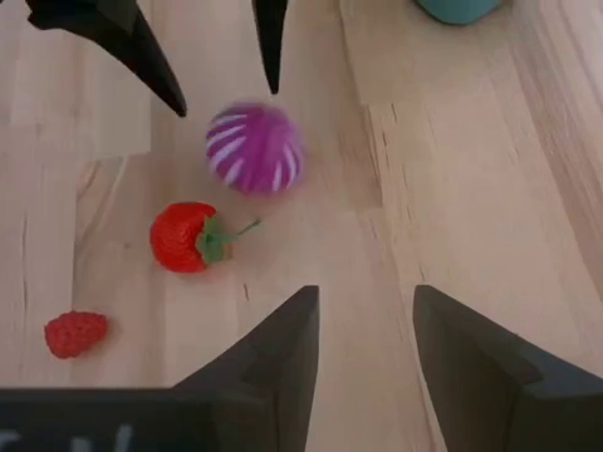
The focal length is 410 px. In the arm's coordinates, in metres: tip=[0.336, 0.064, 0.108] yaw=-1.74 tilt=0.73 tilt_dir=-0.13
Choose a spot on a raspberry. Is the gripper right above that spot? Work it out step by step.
Raspberry: pixel (76, 333)
Where the gripper would land: (360, 342)
Error right in the picture ~ -0.144 m
Error up in the picture ~ 0.002 m
Picture right, in the arm's axes = (cos(yaw), sin(yaw)) = (cos(-1.74), sin(-1.74)) = (-0.168, -0.986)
Picture up, in the arm's axes = (-sin(yaw), cos(yaw)) = (0.986, -0.168)
Move = error right * picture right + error up * picture up = -0.144 * (-0.168, -0.986) + 0.002 * (0.986, -0.168) = (0.026, 0.142) m
Goal = tip + move = (0.336, 0.064) + (0.026, 0.142) = (0.362, 0.206) m
Length of the move = sqrt(0.026**2 + 0.142**2) = 0.144 m
Lined up (within 0.02 m)? 0.144 >= 0.02, so no
